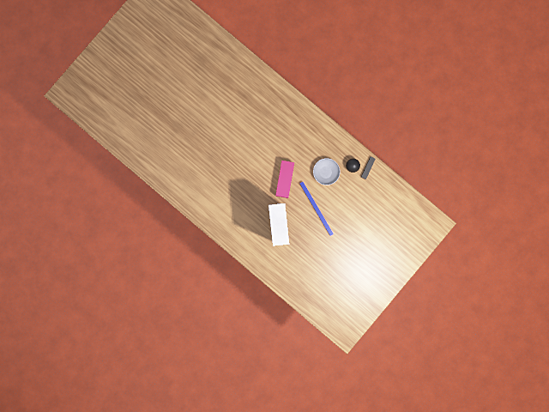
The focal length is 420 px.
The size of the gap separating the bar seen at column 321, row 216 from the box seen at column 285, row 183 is 1in.
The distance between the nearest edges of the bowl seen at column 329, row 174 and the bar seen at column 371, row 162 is 3in.
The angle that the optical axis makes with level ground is 88 degrees.
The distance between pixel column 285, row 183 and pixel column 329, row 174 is 6in.
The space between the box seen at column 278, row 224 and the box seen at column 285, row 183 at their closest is 1in.
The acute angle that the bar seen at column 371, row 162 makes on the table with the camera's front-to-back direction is 25 degrees.
